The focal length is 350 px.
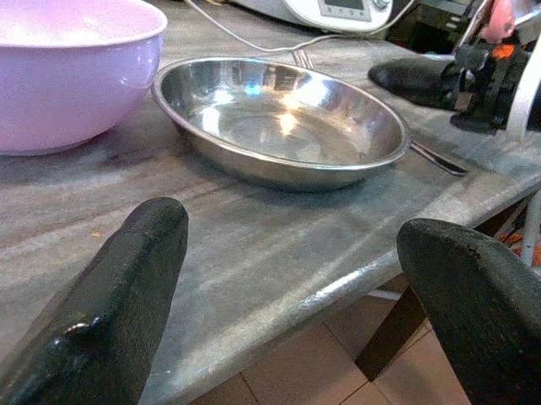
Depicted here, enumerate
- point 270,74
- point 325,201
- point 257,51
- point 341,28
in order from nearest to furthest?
point 325,201, point 270,74, point 257,51, point 341,28

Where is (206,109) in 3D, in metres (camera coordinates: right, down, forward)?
(-0.044, -0.061, 0.224)

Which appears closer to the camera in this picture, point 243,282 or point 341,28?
point 243,282

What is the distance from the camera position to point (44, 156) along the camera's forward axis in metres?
0.168

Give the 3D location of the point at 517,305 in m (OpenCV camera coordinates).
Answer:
(0.043, 0.018, 0.061)

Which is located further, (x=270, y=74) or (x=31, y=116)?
(x=270, y=74)

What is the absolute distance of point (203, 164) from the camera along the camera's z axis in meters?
0.189

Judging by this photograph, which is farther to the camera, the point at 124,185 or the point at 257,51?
the point at 257,51

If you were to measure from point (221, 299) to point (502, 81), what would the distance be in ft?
0.716

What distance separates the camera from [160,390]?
0.099 metres

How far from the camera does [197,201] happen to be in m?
0.165

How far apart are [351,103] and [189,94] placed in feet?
0.395

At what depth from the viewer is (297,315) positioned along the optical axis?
0.426 feet

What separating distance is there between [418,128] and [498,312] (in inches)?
10.38

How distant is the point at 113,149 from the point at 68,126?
36 millimetres

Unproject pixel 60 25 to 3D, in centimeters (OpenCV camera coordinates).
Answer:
(-12.6, -10.5, 20.2)

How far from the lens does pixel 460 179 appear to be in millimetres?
238

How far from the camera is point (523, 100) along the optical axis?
205 millimetres

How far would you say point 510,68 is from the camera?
21.3cm

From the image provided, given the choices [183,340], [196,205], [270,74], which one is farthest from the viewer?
[270,74]

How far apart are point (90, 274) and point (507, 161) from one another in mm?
319

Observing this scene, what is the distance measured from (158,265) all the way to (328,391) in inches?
34.83

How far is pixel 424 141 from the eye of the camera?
27.9 centimetres
